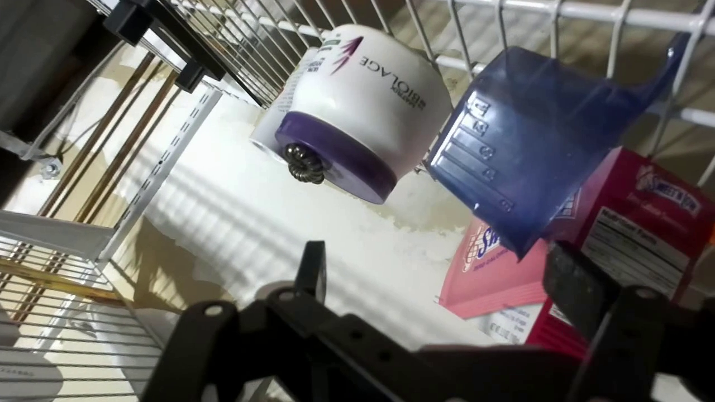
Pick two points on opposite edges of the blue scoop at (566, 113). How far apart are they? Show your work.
Physical span ≈ 6.7 cm
Edge pixels: (498, 55), (609, 150)
Apparent span = sqrt((609 - 498)^2 + (150 - 55)^2) = 146 px
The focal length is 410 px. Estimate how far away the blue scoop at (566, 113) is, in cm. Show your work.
Depth = focal length * physical span / apparent span = 410 * 6.7 / 146 = 18.8 cm
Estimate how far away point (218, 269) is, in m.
0.64
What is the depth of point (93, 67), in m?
1.03
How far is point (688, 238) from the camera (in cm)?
21.7
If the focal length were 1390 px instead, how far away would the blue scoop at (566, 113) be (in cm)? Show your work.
Depth = focal length * physical span / apparent span = 1390 * 6.7 / 146 = 63.8 cm
